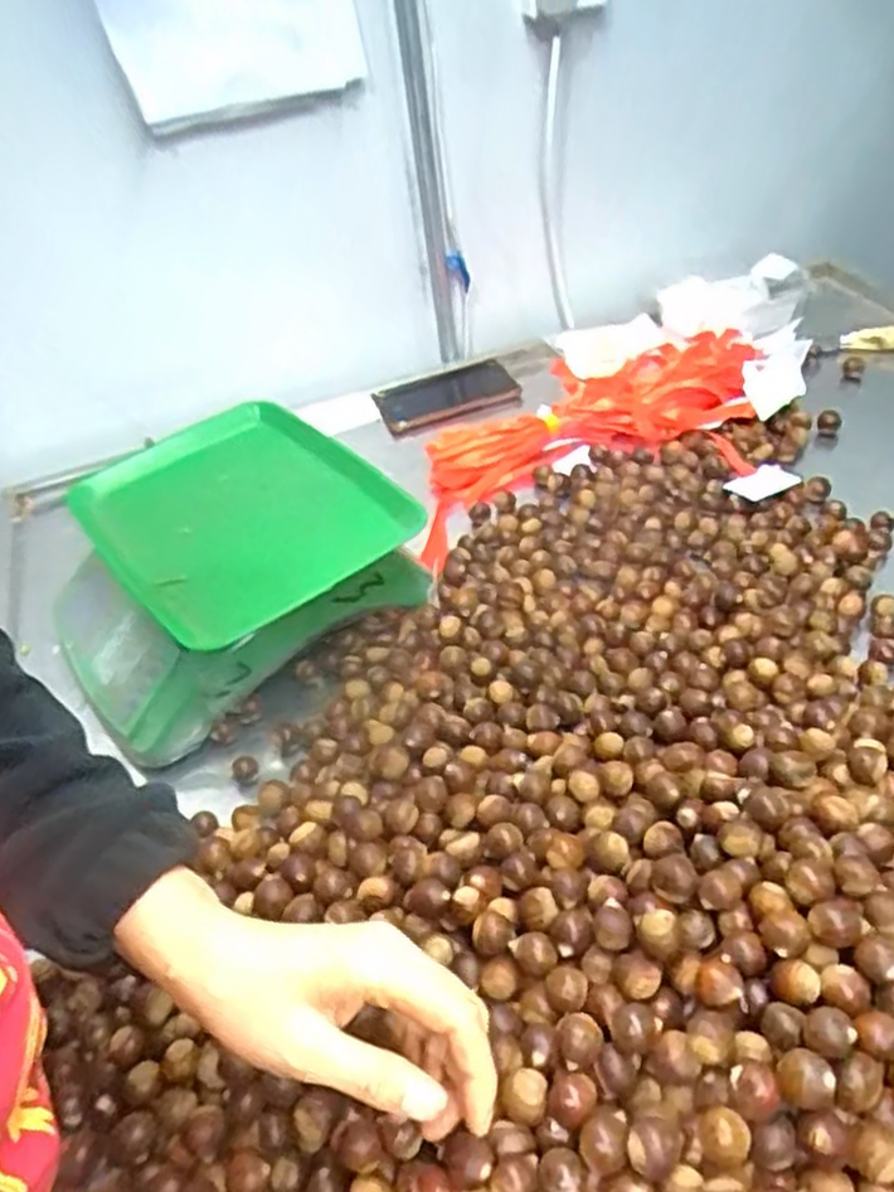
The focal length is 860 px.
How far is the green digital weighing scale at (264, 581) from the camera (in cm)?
75.8
